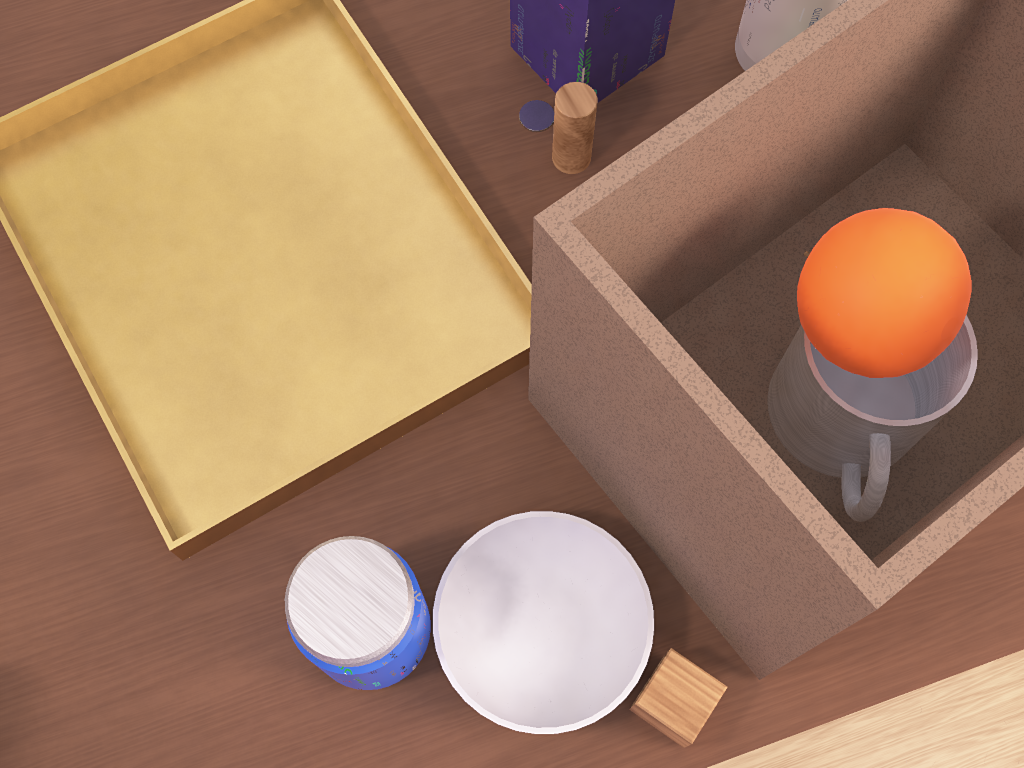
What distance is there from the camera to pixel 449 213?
2.386ft

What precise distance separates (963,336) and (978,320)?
108 mm

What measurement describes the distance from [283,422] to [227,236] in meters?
0.13

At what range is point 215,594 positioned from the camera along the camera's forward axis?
2.131 ft

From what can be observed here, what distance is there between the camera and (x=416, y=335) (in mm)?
699

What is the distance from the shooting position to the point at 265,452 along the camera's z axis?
67.4cm

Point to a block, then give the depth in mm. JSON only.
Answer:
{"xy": [678, 698], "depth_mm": 597}

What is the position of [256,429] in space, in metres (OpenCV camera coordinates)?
(-0.146, 0.026, 0.679)

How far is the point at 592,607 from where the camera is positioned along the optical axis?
2.108ft

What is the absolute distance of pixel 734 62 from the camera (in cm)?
76.8

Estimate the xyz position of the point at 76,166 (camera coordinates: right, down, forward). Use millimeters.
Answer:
(-270, -135, 739)

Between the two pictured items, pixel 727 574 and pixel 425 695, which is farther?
pixel 425 695

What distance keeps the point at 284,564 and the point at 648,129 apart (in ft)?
1.14

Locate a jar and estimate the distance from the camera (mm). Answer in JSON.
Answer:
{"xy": [358, 612], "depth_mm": 552}

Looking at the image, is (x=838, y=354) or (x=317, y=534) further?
(x=317, y=534)

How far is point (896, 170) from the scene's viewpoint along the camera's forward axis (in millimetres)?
737

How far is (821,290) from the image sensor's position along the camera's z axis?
1.806ft

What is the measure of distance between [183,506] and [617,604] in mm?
246

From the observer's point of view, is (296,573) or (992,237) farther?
(992,237)
